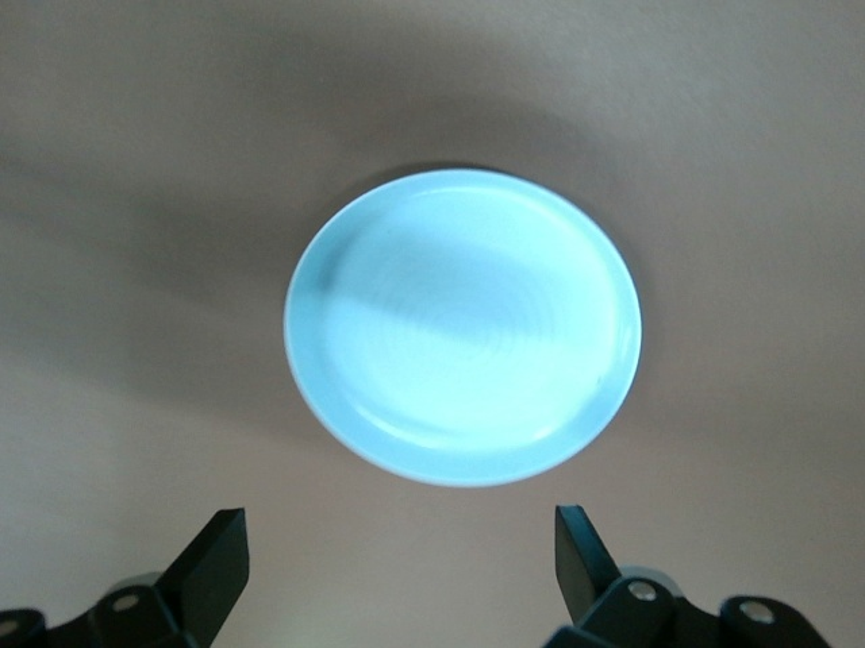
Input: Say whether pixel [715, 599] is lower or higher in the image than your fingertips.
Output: Lower.
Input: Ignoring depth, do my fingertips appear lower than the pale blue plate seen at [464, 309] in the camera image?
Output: Yes.
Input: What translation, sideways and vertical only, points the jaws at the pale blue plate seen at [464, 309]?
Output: Right by 2.7 centimeters, up by 5.4 centimeters.
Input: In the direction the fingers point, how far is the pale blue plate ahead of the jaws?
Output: 12.6 centimeters.
